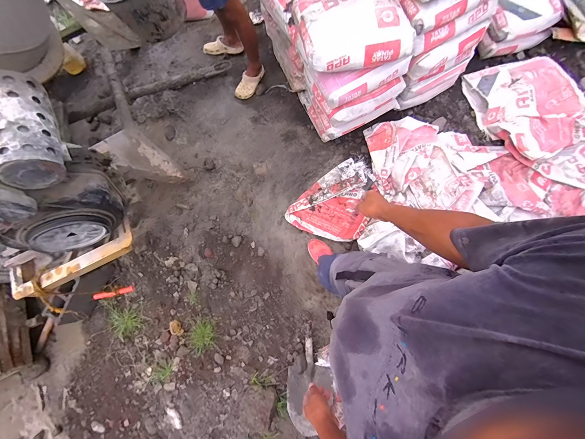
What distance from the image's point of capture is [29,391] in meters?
1.263

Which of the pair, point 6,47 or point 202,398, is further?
point 202,398

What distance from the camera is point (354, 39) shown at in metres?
0.893

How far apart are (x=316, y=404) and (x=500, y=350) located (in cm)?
57.6

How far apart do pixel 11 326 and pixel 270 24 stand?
6.135 ft

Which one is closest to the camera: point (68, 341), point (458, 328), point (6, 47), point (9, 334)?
point (458, 328)

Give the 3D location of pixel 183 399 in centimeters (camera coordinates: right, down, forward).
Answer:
(-49.9, 82.8, 120.5)

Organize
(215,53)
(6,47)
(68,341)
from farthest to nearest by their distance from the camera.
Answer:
1. (215,53)
2. (68,341)
3. (6,47)

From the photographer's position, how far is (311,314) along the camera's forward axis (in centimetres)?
127.4

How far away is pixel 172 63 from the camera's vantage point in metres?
1.518

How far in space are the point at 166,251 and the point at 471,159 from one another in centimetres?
157.2

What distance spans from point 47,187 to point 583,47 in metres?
2.137

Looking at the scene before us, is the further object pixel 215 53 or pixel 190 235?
pixel 215 53

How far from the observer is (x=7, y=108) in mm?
546

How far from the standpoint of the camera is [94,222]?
0.754 m

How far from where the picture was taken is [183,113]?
4.861ft

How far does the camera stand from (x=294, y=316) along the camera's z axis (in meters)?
1.281

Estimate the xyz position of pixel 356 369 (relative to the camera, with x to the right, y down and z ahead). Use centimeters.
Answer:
(8.0, 18.7, 32.7)

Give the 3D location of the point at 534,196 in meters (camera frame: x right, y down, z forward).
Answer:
(0.998, -0.095, 1.083)

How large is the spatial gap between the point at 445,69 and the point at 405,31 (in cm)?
43.1

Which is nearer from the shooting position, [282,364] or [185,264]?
[282,364]

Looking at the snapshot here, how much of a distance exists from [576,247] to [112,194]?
3.075 ft

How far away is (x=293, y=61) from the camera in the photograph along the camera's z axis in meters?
1.247
